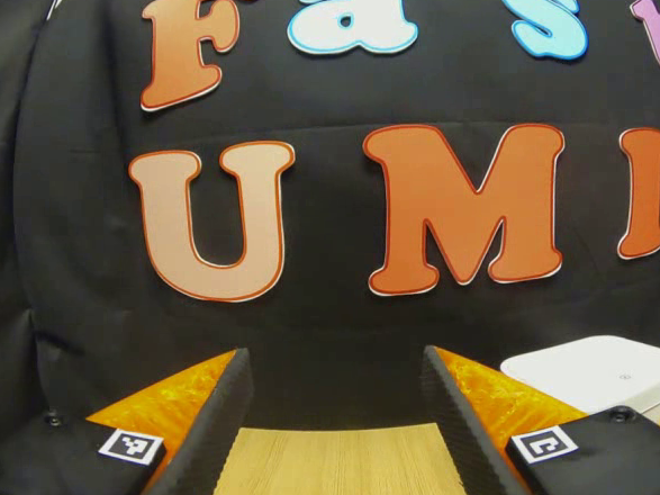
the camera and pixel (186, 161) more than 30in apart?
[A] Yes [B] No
[B] No
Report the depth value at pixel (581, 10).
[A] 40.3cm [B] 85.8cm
[A] 40.3cm
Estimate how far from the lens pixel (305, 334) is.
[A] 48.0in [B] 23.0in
[B] 23.0in
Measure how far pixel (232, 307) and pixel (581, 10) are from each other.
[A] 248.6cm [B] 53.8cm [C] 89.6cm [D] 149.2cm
[C] 89.6cm
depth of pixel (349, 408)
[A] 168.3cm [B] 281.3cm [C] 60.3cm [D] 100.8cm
[C] 60.3cm
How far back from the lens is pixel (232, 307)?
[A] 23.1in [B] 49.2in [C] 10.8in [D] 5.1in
[A] 23.1in
